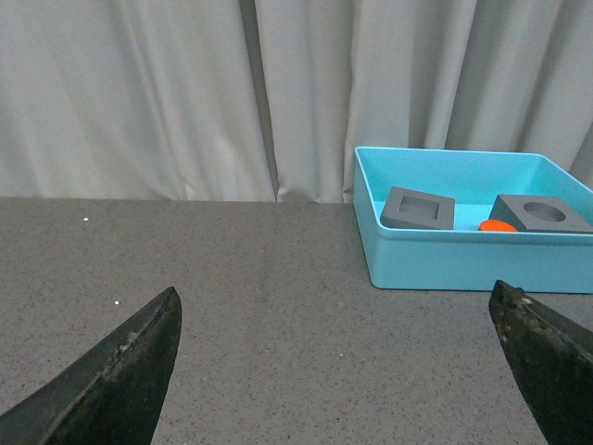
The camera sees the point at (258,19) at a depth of 0.490 m.
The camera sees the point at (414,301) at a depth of 0.470 m.
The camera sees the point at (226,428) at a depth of 0.331 m.
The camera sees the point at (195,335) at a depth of 0.416 m.
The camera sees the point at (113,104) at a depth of 0.563 m.
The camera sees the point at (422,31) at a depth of 0.524 m.
